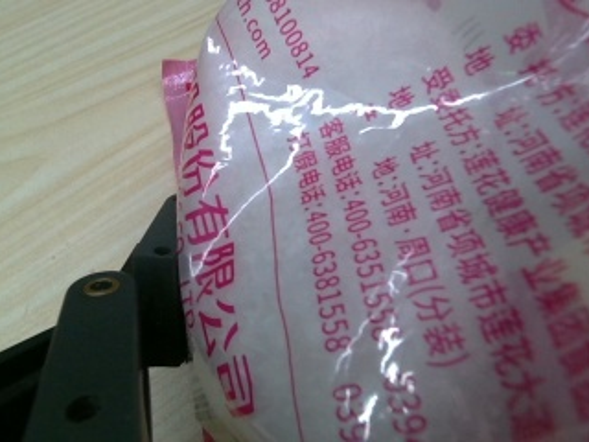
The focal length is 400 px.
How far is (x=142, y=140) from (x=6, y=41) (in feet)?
0.301

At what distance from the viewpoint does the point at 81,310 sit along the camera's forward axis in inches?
2.52

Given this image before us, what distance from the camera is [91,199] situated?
0.124 metres

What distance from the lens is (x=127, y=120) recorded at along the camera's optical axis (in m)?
0.141

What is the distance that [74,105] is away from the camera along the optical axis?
14.5 cm

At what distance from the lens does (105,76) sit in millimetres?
153

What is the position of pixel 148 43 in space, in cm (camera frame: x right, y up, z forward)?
(-6.1, 7.4, 16.3)

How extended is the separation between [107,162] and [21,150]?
0.034m

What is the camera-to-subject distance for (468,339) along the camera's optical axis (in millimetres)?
55

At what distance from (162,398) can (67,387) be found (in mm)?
51

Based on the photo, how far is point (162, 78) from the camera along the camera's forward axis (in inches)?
5.83

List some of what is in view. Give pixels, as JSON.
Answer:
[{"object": "bag", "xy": [429, 229]}]

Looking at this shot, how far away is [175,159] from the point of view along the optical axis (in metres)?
0.131

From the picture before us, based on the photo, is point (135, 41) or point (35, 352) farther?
point (135, 41)

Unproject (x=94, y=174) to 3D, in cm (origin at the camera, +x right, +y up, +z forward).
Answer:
(-6.7, 1.6, 12.9)

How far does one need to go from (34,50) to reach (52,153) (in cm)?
6.1

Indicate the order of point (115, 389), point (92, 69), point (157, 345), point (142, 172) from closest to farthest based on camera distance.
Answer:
point (115, 389), point (157, 345), point (142, 172), point (92, 69)

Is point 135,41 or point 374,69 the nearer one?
point 374,69
